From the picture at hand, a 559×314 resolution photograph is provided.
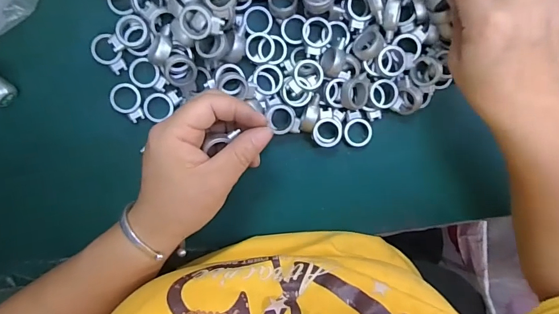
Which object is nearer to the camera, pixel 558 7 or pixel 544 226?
pixel 558 7

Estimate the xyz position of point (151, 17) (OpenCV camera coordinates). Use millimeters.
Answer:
(-105, -114, 317)

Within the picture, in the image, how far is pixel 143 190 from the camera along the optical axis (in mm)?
261

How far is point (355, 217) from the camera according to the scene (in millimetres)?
377

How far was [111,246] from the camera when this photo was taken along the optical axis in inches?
10.83

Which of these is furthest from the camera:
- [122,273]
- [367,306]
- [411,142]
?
[411,142]

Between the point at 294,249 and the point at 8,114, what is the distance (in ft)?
0.896

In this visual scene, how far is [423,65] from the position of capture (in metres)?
0.348

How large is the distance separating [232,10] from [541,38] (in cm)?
22.9

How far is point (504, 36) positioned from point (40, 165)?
0.399 meters

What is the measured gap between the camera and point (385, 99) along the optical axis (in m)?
0.350

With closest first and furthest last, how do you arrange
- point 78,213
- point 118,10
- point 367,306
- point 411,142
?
point 367,306, point 118,10, point 411,142, point 78,213

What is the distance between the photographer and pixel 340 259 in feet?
0.914

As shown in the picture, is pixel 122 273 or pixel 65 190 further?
pixel 65 190

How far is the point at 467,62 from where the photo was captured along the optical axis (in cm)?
26.7

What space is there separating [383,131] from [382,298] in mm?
168

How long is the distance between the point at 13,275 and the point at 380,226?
0.345 m

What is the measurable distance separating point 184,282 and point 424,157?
0.793 ft

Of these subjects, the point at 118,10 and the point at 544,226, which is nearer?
the point at 544,226

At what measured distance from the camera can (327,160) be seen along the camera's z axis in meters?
0.363

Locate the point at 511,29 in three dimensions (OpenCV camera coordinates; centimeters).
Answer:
(14.7, -8.1, 24.5)

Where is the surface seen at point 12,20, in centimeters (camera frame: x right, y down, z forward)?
(-22.0, -11.3, 31.9)

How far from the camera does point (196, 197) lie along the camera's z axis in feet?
0.840
